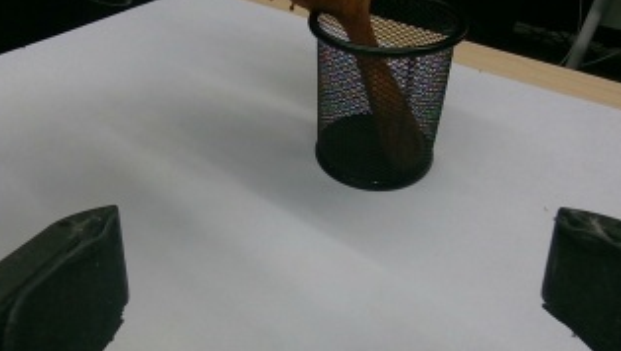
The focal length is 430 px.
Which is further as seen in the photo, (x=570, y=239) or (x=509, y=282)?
(x=509, y=282)

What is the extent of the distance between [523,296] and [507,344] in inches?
1.21

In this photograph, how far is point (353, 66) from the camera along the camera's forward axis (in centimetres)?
22.9

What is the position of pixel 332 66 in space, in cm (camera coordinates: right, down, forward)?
(1.2, -6.1, 24.1)

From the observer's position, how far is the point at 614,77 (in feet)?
5.315

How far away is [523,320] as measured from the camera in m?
0.211

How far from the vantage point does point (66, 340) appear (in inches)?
2.47

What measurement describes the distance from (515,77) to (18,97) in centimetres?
46.2

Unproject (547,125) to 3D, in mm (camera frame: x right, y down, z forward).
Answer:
(182, -38, 337)

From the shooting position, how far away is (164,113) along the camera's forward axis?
35.4cm

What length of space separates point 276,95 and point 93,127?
152 millimetres

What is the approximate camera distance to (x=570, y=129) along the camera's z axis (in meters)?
0.332

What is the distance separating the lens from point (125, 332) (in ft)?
0.674

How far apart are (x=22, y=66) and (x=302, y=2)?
0.327m

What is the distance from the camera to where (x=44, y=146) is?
0.320 meters

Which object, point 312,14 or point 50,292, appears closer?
point 50,292

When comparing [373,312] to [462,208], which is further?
[462,208]

